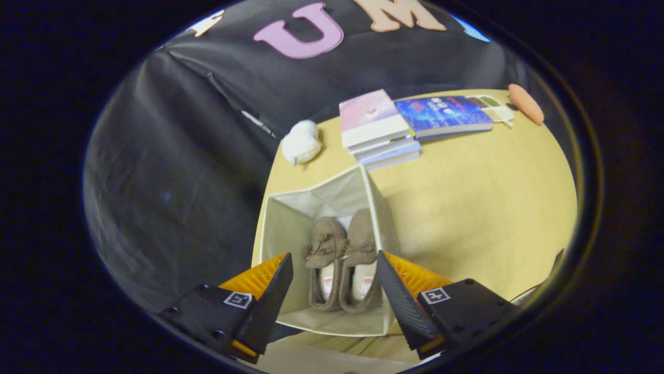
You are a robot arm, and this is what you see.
[request] The spot at (374, 196) is how far from the camera? Measure in centimetres.
[reply] Roughly 22 cm
[request] Say which is nearer to the lens: the spot at (239, 92) or the spot at (312, 265).
[reply] The spot at (312, 265)
[request] depth of the spot at (318, 199)
Measure in centimetres.
[reply] Roughly 30 cm
[request] Given 14 cm, is the spot at (426, 231) nearer the camera than that? Reply YES or NO.
[reply] NO
[request] Compute the depth of the spot at (383, 258) in camera coordinates. Measure in centimetres.
[reply] Roughly 13 cm
[request] How far into the scene is the spot at (314, 139), counting from the camera? Measure in centimetres.
[reply] Roughly 50 cm
[request] Estimate the true distance between the spot at (318, 199) and the spot at (314, 139). Measure in centimetres.
[reply] Roughly 29 cm
[request] Checking: how far is the spot at (239, 92) from the spot at (383, 258)? Measure in centimetres.
[reply] Roughly 92 cm
